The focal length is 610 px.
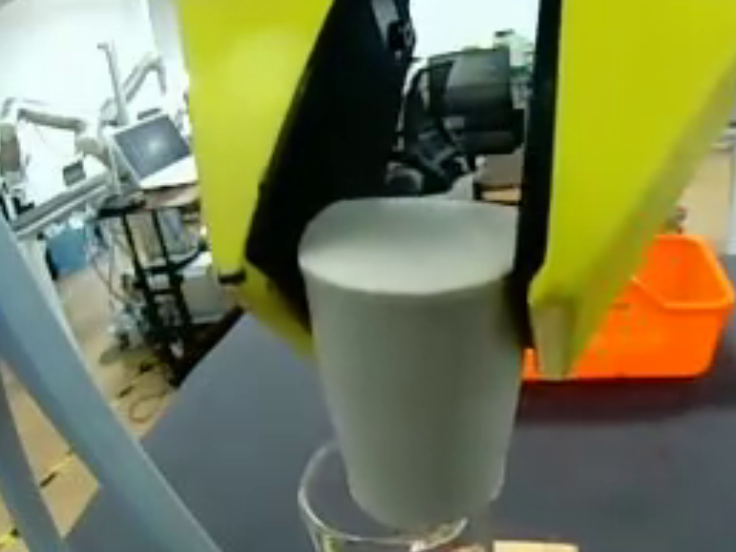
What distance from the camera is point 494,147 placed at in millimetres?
2959

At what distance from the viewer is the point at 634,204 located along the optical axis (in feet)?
0.230

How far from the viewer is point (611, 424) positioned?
1.202 ft

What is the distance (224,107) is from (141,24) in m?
6.932

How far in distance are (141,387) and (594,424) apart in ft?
7.508

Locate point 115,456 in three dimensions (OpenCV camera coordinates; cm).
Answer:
(-10.3, 6.4, 22.0)

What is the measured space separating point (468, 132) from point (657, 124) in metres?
3.198

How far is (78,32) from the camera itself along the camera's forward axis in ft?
16.936

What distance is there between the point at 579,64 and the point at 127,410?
240.9 cm

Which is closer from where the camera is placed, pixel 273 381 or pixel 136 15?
pixel 273 381

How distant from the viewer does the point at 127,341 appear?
112.27 inches

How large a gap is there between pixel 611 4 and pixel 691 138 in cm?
2.3

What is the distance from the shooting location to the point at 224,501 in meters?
0.381

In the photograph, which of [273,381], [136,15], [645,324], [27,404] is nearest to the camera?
[645,324]

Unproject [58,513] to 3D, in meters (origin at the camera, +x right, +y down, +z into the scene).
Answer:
(-1.060, 0.685, 1.715)

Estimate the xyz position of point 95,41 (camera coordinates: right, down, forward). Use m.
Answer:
(-2.805, -2.459, 5.381)

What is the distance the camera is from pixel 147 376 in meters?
2.441

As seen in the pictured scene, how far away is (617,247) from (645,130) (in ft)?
0.053

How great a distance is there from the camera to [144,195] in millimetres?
1984

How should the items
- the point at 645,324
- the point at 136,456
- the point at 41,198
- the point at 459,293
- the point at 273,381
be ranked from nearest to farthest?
1. the point at 459,293
2. the point at 136,456
3. the point at 645,324
4. the point at 273,381
5. the point at 41,198

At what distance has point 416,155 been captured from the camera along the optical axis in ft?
7.572

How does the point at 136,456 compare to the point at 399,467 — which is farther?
the point at 136,456

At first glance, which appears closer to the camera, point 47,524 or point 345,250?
point 345,250
